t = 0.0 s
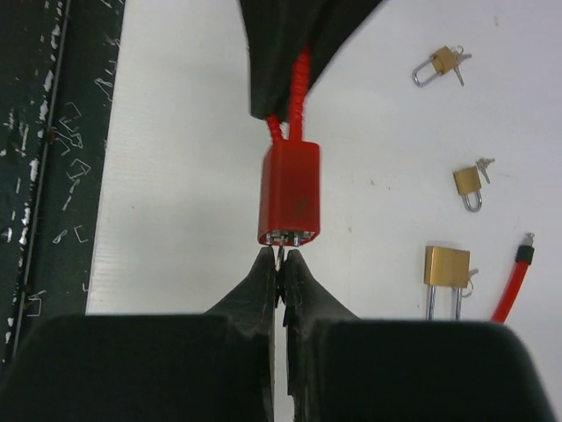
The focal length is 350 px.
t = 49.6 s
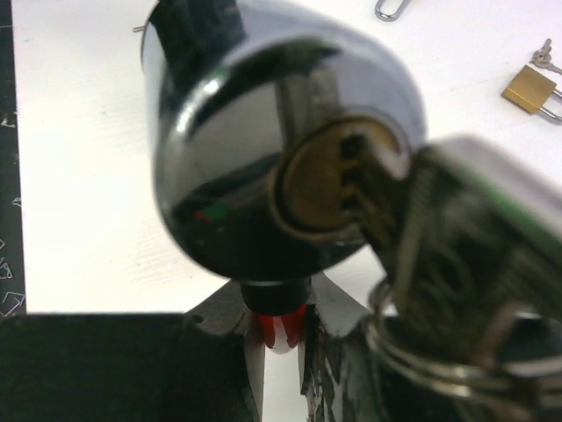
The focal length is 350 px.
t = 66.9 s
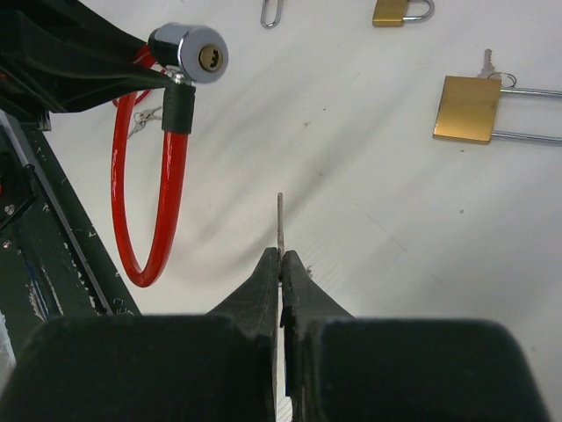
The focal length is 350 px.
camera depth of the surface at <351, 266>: 302 millimeters.
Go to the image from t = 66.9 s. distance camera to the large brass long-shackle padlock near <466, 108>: 291 millimeters.
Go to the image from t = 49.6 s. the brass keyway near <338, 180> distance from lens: 69 millimeters.
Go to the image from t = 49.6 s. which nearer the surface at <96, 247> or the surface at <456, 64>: The surface at <96, 247>.
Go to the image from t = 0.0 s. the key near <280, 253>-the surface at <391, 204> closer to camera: The key near <280, 253>.
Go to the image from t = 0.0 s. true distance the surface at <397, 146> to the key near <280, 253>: 316 millimeters.
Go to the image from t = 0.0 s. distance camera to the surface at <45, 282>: 262 millimeters.
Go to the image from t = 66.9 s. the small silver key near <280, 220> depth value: 333 millimeters.
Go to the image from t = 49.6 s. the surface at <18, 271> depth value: 243 millimeters.
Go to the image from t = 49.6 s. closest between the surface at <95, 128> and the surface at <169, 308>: The surface at <169, 308>.
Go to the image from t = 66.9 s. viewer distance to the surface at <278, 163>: 358 millimeters.
